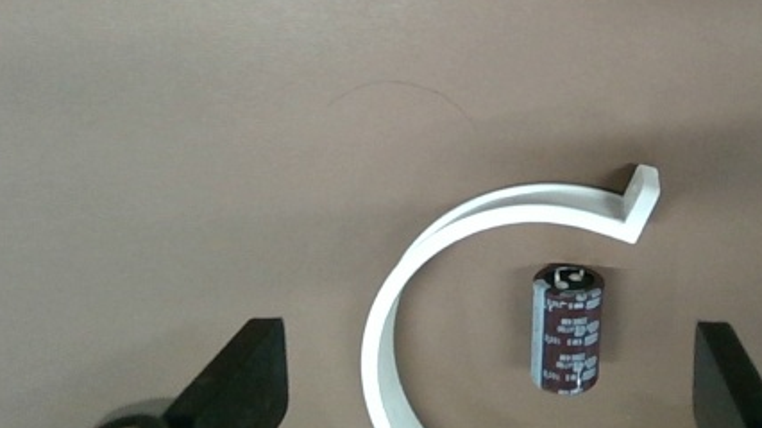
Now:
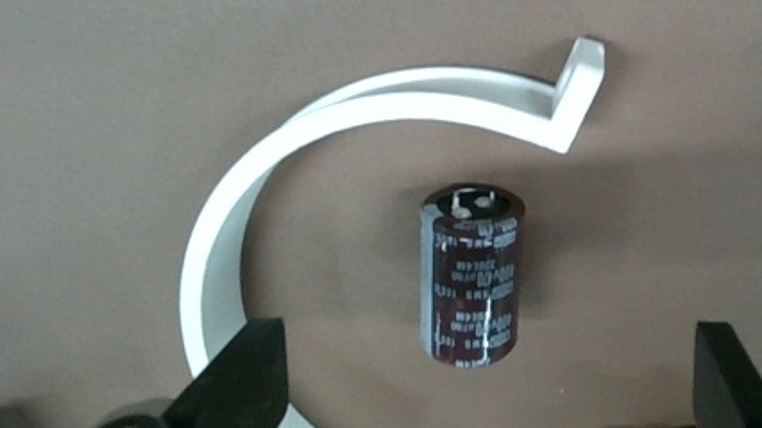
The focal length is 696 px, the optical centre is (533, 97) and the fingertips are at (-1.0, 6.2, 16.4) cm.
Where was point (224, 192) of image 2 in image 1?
[393, 280]
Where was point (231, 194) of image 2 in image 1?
[398, 281]
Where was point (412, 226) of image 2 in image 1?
[522, 295]
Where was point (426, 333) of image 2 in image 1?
[537, 371]
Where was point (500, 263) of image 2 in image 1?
[590, 320]
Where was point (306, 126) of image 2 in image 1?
[450, 229]
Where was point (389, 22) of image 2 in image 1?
[507, 153]
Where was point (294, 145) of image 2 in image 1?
[442, 245]
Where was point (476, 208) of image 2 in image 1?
[571, 281]
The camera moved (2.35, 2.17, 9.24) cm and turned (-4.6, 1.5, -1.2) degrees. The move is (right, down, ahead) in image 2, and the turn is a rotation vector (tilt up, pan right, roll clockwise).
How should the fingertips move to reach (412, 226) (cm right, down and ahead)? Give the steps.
In image 1: (522, 295)
Lens distortion: small
Corrected for the turn = (522, 295) rotated by (4.6, -1.5, 1.2) degrees = (501, 236)
Disparity in x = 501 − 412 = 89 px
Pixels from centre = 501 − 533 = -32 px
Depth = (focal length × move right − pixels from centre × move ahead) / disparity = (696 × 2.35 − (-32) × 9.24) / 89 = (1635.6 − (-295.68)) / 89 = 1931.28 / 89 = 21.7 cm
Right of the camera = (x − centre x) × depth / focal length = (412 − 533) × 21.7 / 696 = -3.8 cm
Down from the camera = (y − centre y) × depth / focal length = (226 − 97) × 21.7 / 696 = 4.0 cm
From the fingertips = (right, down, depth) − fingertips = (-3.8, 4.0, 21.7) − (-1.0, 6.2, 16.4) = (-2.8, -2.2, 5.3) cm
Between the fingers? no
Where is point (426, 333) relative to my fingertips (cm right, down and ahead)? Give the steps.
In image 1: (537, 371)
Lens distortion: small
Corrected for the turn = (537, 371) rotated by (4.6, -1.5, 1.2) degrees = (514, 308)
Disparity in x = 514 − 426 = 88 px
Pixels from centre = 514 − 533 = -19 px
Depth = (focal length × move right − pixels from centre × move ahead) / disparity = (696 × 2.35 − (-19) × 9.24) / 88 = (1635.6 − (-175.56)) / 88 = 1811.16 / 88 = 20.6 cm
Right of the camera = (x − centre x) × depth / focal length = (426 − 533) × 20.6 / 696 = -3.2 cm
Down from the camera = (y − centre y) × depth / focal length = (333 − 97) × 20.6 / 696 = 7.0 cm
From the fingertips = (right, down, depth) − fingertips = (-3.2, 7.0, 20.6) − (-1.0, 6.2, 16.4) = (-2.2, 0.8, 4.2) cm
Between the fingers? no
